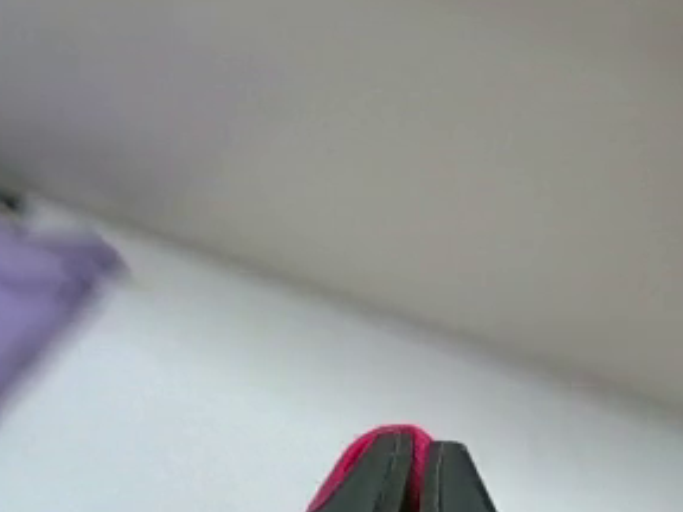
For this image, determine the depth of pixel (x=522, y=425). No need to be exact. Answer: 0.77 m.
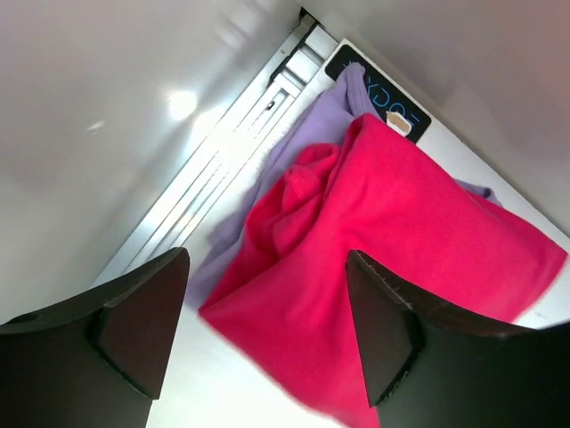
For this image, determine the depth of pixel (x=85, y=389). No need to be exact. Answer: 0.07 m.
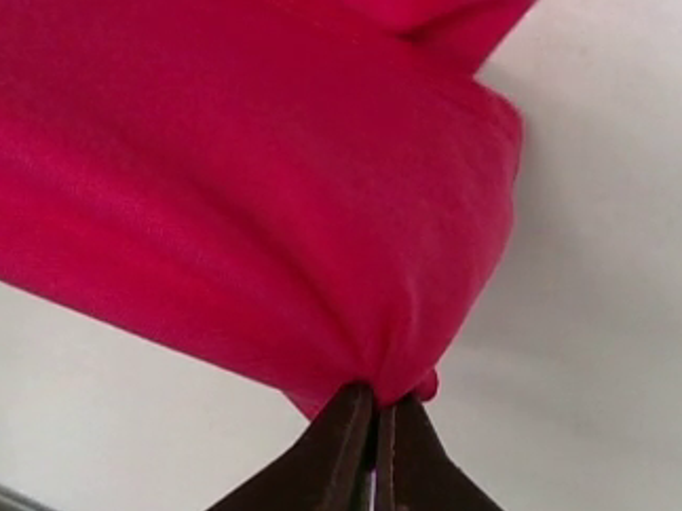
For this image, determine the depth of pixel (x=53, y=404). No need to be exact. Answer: 0.39 m.
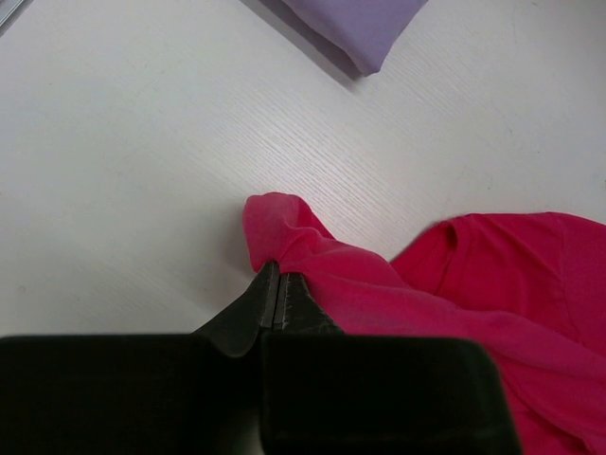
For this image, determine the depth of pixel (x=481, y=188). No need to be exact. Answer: 0.35 m.
